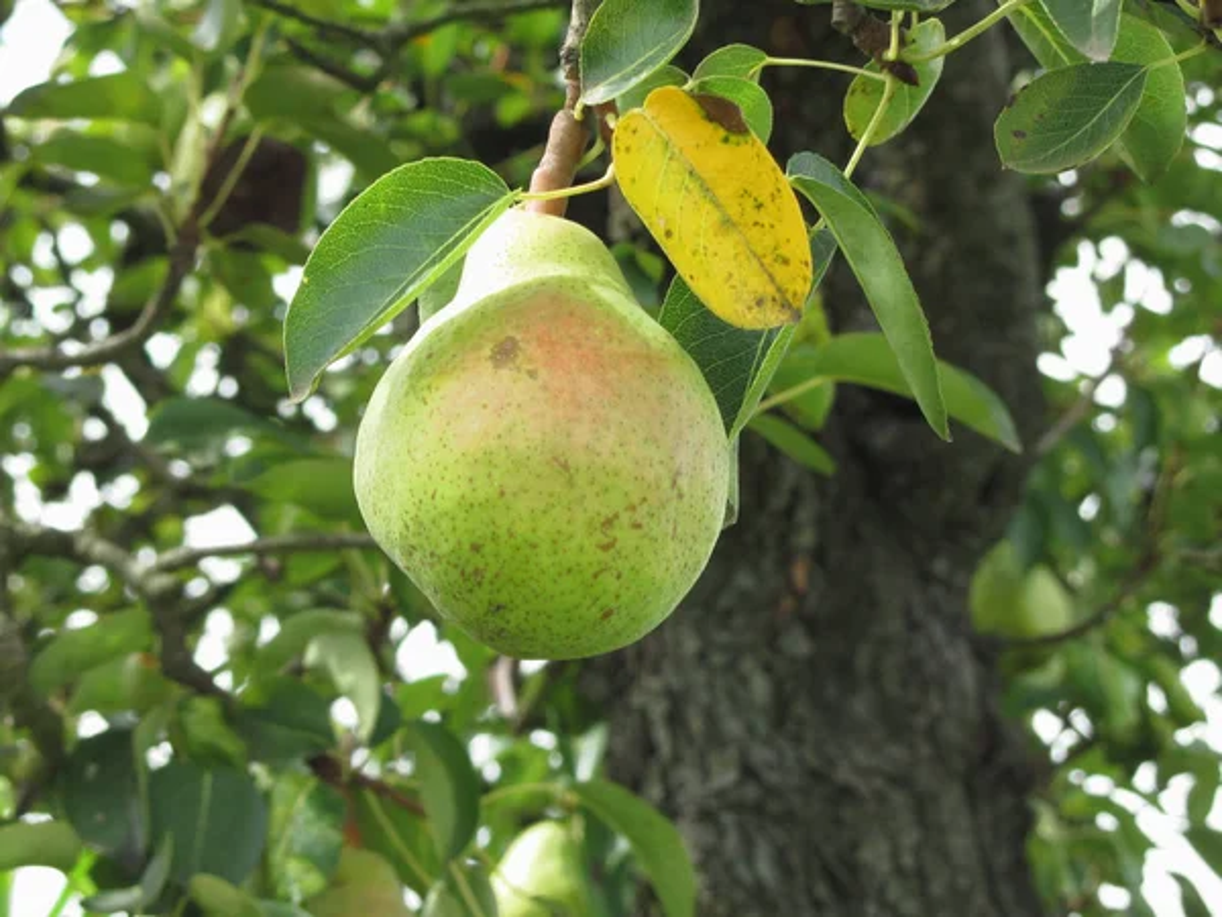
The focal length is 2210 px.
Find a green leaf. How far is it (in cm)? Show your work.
Pixel: (876, 278)
Edge pixels: (813, 153), (948, 439)
Size in the image = sqrt((948 - 813)^2 + (439 - 153)^2) = 316 px
True size: about 6.2 cm
Depth = focal length * true size / size in the image = 2210 * 6.2 / 316 = 43.4 cm
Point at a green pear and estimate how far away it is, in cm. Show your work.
Pixel: (546, 451)
Edge pixels: (514, 210), (571, 655)
Size in the image = sqrt((571 - 514)^2 + (655 - 210)^2) = 449 px
True size: about 9.0 cm
Depth = focal length * true size / size in the image = 2210 * 9.0 / 449 = 44.3 cm
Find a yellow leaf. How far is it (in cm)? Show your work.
Pixel: (715, 206)
Edge pixels: (646, 100), (791, 322)
Size in the image = sqrt((791 - 646)^2 + (322 - 100)^2) = 265 px
True size: about 5.2 cm
Depth = focal length * true size / size in the image = 2210 * 5.2 / 265 = 43.4 cm
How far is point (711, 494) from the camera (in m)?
0.455
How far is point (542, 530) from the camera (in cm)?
43.2
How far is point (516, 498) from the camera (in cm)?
43.1
